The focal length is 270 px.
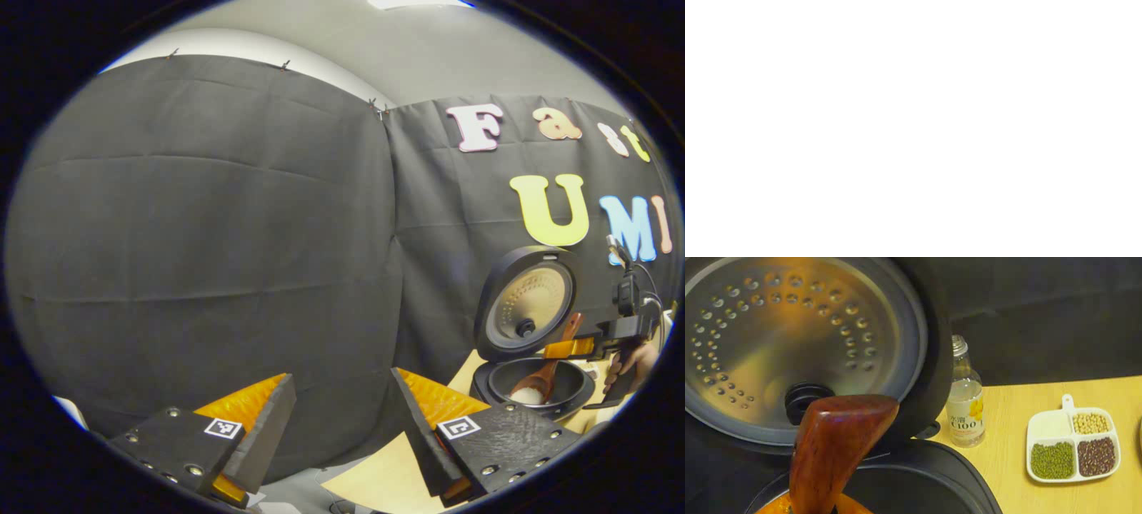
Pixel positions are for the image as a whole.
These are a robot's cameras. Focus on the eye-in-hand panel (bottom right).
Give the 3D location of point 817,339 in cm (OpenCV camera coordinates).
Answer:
(-6.1, -3.4, 16.0)

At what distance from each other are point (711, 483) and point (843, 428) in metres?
0.779

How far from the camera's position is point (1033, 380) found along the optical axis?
2.102 ft

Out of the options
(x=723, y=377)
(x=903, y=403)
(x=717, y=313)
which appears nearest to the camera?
(x=717, y=313)

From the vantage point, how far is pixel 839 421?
78 mm

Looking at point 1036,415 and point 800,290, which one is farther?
point 1036,415

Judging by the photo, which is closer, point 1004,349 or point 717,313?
point 717,313

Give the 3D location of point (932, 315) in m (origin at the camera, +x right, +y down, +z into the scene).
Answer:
(0.014, -0.048, 0.158)

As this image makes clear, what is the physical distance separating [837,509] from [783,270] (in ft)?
0.469

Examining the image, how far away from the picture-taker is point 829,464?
3.27 inches

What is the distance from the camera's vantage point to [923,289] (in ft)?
0.468

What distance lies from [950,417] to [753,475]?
0.648 meters

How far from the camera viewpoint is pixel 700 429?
0.167m

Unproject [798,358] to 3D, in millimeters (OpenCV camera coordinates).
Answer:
(-78, -21, 166)

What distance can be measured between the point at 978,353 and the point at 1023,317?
156 millimetres

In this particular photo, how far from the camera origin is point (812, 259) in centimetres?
11.7

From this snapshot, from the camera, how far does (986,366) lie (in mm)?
650

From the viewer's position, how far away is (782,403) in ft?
0.621

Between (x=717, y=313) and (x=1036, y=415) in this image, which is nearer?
(x=717, y=313)

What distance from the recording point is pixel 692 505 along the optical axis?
471 millimetres

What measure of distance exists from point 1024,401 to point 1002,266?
0.322 meters

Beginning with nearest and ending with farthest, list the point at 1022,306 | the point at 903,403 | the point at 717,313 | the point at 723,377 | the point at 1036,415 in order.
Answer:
the point at 717,313
the point at 723,377
the point at 903,403
the point at 1036,415
the point at 1022,306

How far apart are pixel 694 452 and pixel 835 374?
2.266 ft
